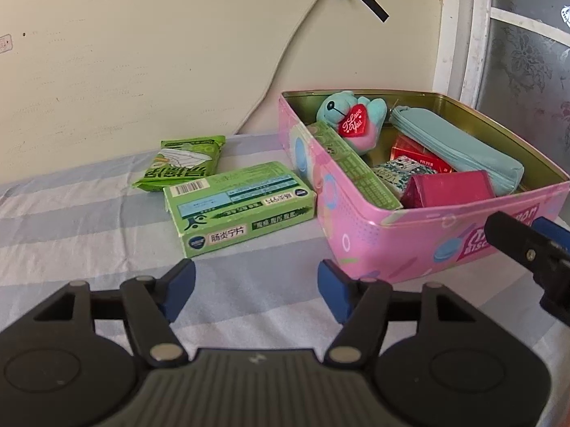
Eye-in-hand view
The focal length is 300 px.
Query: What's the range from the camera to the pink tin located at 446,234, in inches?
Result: It's roughly 7 in from the lens.
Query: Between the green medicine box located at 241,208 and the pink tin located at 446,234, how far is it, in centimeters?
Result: Somewhere around 16 cm.
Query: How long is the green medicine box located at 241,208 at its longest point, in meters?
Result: Roughly 0.12 m.
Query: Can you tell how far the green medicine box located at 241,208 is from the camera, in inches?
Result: About 10 in.
